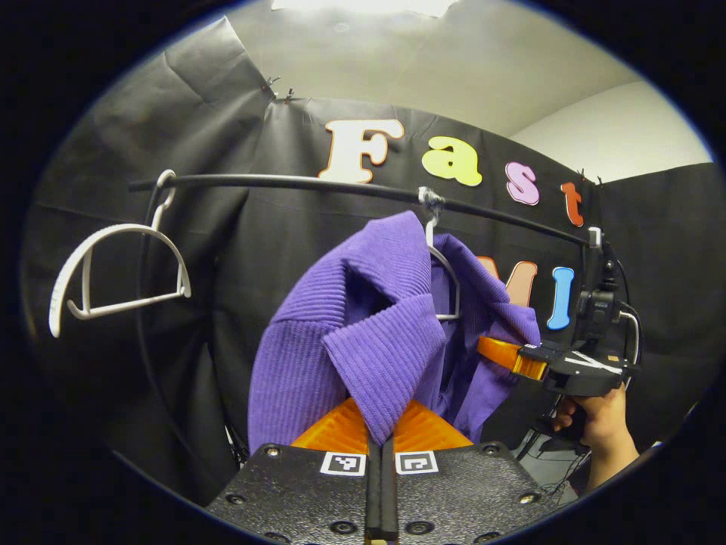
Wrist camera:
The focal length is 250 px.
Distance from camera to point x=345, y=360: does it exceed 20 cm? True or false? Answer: false
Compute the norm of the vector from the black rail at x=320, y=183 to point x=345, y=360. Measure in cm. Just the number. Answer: 23.2
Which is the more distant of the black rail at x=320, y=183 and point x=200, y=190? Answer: point x=200, y=190
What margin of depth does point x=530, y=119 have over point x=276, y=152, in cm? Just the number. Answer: 48.9
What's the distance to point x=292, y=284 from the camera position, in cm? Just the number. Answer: 63.2
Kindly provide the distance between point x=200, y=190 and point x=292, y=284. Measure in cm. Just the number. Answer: 37.1
